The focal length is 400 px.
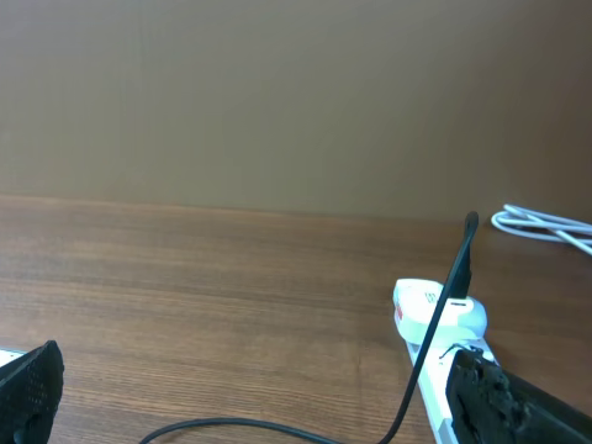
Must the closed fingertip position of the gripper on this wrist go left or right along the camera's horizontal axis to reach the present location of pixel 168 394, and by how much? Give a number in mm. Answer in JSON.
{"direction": "left", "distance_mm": 91}

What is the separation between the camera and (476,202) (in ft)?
2.11

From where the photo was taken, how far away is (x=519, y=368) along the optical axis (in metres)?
0.37

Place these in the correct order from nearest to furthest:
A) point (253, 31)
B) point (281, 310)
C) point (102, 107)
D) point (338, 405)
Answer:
1. point (338, 405)
2. point (281, 310)
3. point (253, 31)
4. point (102, 107)

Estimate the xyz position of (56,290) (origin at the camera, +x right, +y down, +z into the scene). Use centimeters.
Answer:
(-26.2, 7.5, 41.1)

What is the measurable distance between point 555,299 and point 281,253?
1.040 ft

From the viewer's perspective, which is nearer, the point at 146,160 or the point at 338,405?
the point at 338,405

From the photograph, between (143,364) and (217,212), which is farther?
(217,212)

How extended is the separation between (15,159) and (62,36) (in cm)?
22.0

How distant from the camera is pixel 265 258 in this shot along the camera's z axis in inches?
19.98

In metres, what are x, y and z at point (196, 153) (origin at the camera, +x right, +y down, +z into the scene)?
(-0.154, -0.105, 0.605)

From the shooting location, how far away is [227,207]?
0.64 meters

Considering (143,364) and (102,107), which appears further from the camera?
(102,107)

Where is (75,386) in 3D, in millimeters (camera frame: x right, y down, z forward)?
(-175, 132, 302)

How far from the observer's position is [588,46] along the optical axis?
0.55 m

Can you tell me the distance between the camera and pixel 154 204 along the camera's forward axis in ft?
2.08

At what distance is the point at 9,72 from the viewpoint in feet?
1.80

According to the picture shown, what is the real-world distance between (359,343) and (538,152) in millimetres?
424

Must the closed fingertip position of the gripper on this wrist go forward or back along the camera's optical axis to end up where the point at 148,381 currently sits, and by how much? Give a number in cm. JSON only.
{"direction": "forward", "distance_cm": 22.0}

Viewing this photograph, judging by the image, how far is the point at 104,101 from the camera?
1.864ft

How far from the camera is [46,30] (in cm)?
52.4

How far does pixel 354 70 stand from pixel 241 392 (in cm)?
43.5

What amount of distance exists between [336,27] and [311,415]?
462 millimetres

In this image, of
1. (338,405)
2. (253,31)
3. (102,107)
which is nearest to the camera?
(338,405)

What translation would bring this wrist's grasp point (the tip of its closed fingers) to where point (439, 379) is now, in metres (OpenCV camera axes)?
(0.119, 0.086, 0.223)

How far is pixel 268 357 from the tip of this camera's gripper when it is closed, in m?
0.27

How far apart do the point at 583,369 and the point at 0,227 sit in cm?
70.1
